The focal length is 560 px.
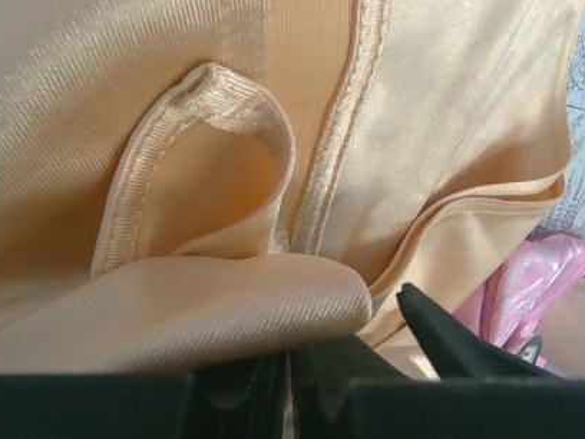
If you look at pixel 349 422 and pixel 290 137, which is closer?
pixel 349 422

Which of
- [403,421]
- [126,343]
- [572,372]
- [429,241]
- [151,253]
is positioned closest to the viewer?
[403,421]

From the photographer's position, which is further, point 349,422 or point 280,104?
point 280,104

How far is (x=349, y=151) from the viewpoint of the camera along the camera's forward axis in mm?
152

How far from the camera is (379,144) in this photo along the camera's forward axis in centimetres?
16.4

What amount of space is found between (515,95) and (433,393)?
0.692ft

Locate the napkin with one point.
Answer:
[132,76]

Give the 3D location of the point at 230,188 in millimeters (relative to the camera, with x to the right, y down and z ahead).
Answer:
(-13, -6, 117)

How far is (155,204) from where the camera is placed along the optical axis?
0.105 meters

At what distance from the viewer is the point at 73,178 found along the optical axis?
9.1 centimetres

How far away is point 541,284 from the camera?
341mm

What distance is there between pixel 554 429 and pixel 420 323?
107 mm

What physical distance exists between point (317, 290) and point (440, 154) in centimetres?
11.7

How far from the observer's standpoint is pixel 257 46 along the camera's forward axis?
0.349ft

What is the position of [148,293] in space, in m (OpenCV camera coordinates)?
(-0.023, 0.012, 0.091)

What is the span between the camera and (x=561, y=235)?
37.2cm

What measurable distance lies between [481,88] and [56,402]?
0.620 feet

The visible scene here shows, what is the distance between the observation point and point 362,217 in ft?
0.580
